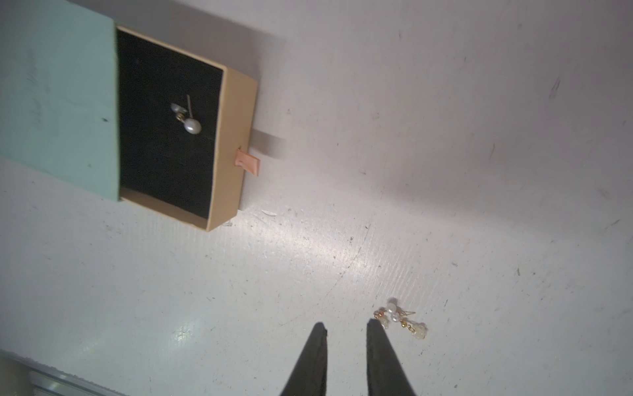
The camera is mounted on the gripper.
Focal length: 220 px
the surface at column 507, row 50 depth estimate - 129 mm
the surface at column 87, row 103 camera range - 122 mm
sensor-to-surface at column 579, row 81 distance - 131 mm
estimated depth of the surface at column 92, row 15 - 111 mm
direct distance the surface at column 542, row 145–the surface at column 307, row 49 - 161 mm
